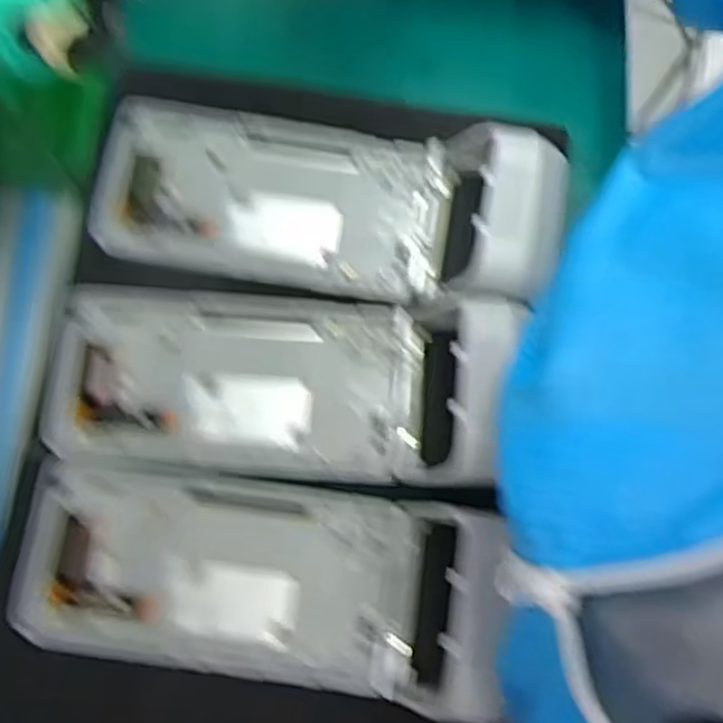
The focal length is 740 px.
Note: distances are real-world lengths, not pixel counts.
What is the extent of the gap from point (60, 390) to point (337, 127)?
192mm

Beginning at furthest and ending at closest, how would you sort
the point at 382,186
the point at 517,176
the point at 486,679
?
1. the point at 382,186
2. the point at 517,176
3. the point at 486,679

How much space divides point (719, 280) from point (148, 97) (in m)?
0.30

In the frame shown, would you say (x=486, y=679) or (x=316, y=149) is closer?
(x=486, y=679)

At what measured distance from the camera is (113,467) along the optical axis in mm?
345

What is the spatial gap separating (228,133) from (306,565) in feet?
0.73

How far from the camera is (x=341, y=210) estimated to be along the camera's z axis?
1.250ft

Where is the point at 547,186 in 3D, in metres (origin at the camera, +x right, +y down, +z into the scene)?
(0.086, -0.081, 0.341)

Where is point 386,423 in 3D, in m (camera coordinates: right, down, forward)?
(0.012, 0.030, 0.356)

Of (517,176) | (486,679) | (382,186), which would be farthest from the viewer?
(382,186)

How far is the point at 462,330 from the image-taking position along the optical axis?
0.33 m

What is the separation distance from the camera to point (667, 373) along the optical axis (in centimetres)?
21.3

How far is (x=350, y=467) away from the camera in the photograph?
35.1 centimetres

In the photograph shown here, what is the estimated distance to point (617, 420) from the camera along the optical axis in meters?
0.22

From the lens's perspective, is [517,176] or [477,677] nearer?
[477,677]

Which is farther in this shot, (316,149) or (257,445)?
(316,149)

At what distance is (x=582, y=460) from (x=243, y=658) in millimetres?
191

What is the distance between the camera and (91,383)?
35.5 centimetres

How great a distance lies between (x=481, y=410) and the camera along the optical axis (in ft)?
1.03

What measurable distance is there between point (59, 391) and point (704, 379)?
0.929 ft

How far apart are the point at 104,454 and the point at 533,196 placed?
0.23 metres

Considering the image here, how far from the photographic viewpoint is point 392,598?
1.106 ft

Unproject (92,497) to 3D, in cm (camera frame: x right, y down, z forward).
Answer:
(-12.5, 6.3, 34.3)
